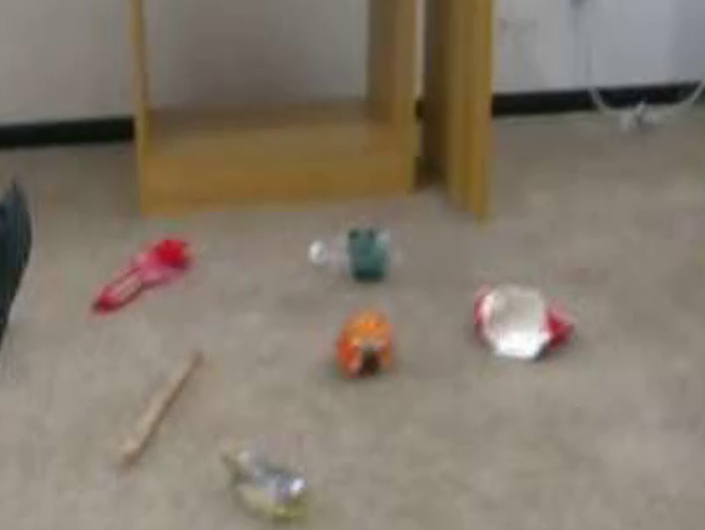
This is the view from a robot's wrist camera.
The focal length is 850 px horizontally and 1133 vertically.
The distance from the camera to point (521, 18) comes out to 2.25 m.
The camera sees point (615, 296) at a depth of 1.39 m.
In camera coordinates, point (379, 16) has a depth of 1.92 m.
